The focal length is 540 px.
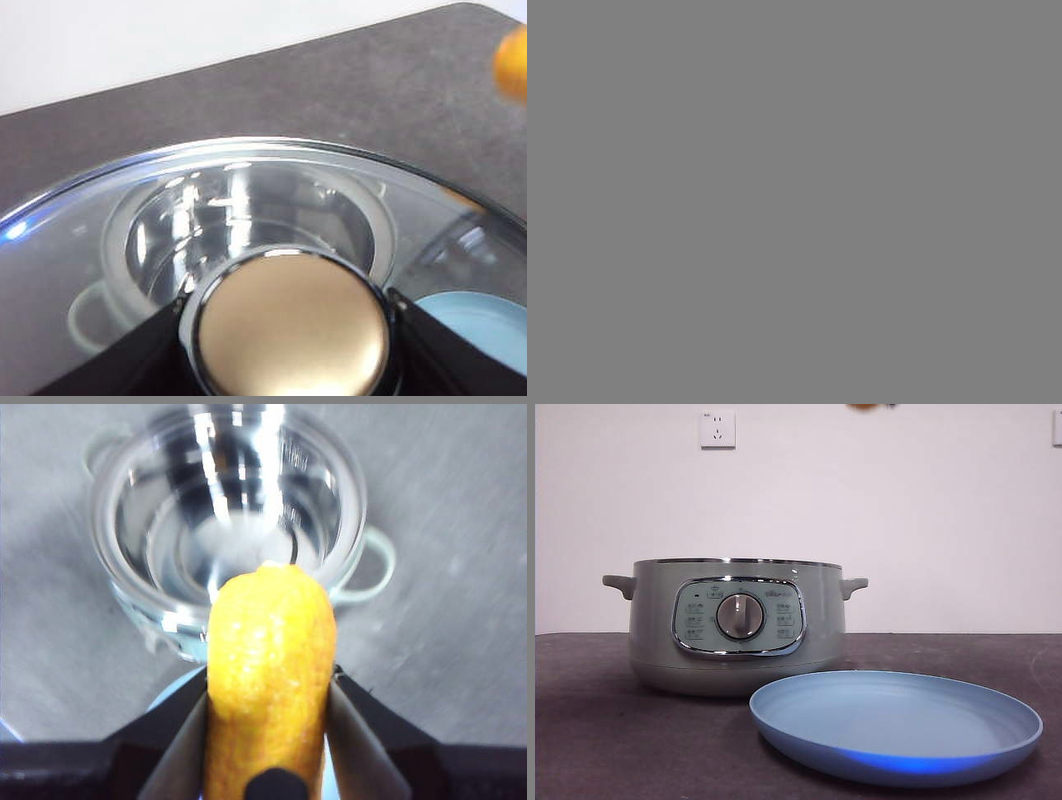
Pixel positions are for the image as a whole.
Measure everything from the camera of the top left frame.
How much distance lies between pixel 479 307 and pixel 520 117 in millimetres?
735

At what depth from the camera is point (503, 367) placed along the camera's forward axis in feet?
0.295

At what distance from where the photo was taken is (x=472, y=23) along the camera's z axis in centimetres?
105.9

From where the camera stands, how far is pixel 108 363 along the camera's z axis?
0.312 feet

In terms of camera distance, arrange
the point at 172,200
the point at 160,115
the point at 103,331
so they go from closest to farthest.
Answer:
the point at 103,331 < the point at 172,200 < the point at 160,115

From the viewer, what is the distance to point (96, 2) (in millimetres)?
783

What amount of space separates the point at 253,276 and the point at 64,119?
0.770 meters

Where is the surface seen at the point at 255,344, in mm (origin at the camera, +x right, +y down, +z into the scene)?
(-1, 26, 97)

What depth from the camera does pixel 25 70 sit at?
31.27 inches

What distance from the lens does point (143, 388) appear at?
93mm

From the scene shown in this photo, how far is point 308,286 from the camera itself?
0.348 feet

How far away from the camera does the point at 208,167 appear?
19.6 centimetres

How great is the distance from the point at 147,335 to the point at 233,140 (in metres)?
0.106

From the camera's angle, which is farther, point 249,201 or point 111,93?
point 111,93

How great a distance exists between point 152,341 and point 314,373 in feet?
0.103

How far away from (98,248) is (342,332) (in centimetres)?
10.6

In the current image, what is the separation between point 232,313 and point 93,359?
0.082 ft

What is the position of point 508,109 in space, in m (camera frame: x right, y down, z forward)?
(0.377, -0.136, 0.824)

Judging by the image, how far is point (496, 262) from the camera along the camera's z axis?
0.175 m

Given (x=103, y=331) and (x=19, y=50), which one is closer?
(x=103, y=331)

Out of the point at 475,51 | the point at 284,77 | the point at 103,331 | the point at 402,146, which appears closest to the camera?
the point at 103,331

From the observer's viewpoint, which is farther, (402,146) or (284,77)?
(284,77)

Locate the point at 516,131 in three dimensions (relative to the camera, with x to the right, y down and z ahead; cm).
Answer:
(37.1, -9.7, 78.2)
